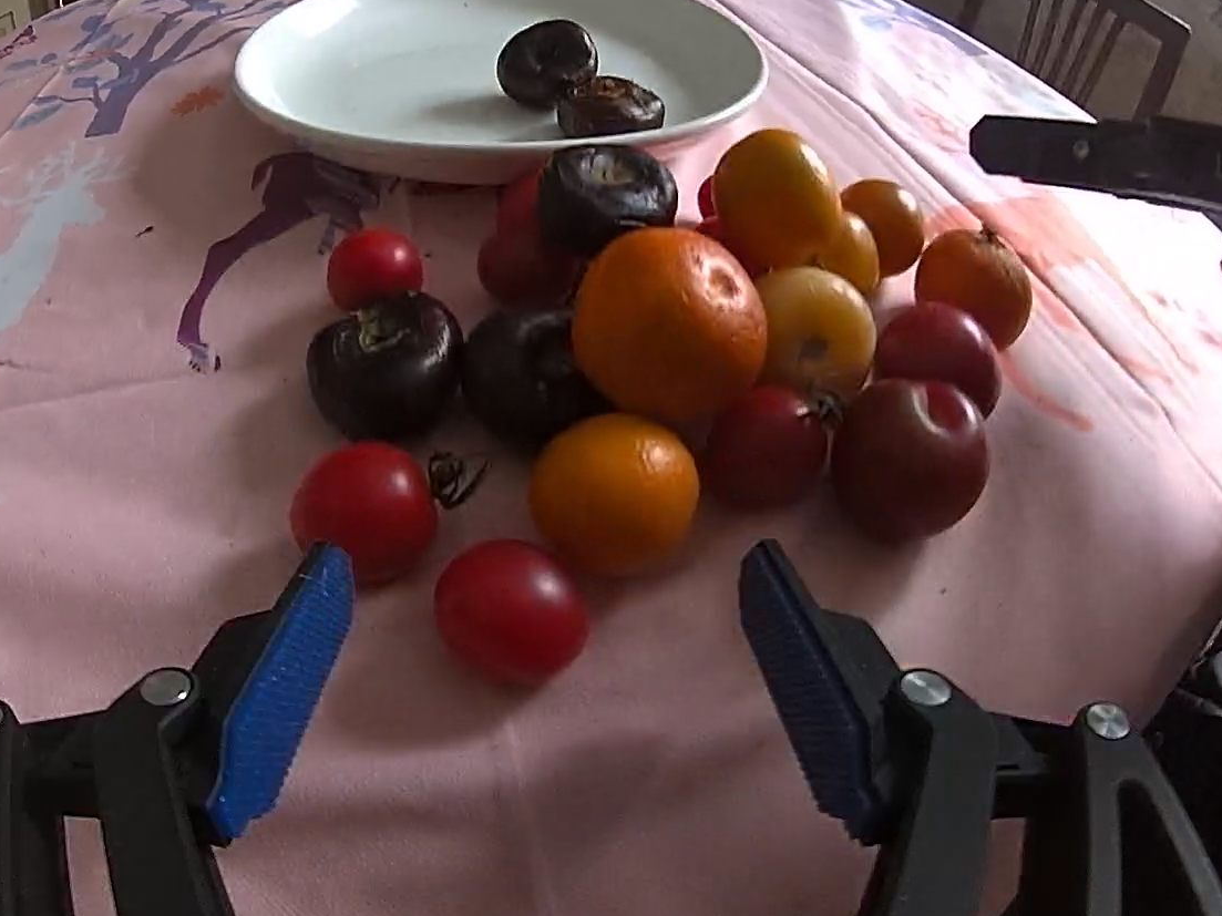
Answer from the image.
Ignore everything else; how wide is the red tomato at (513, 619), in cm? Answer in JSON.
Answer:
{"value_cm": 3}
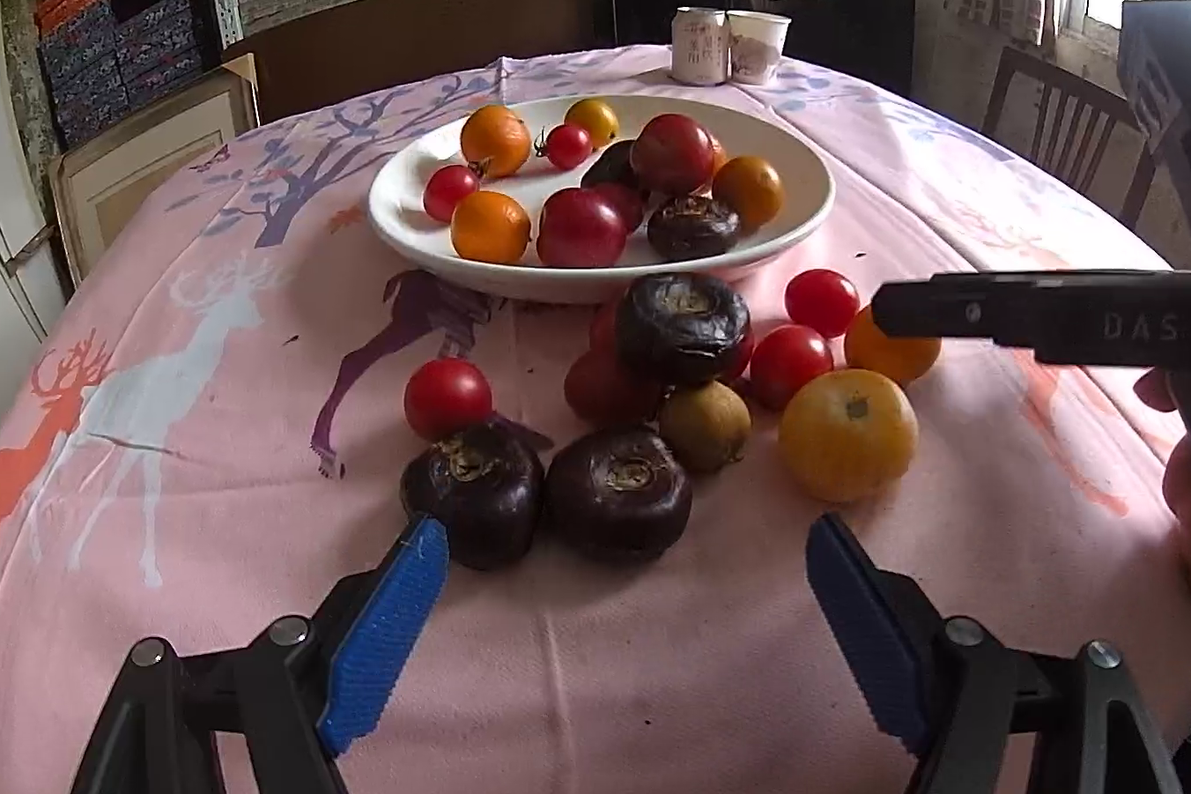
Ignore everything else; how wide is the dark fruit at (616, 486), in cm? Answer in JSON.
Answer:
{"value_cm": 4}
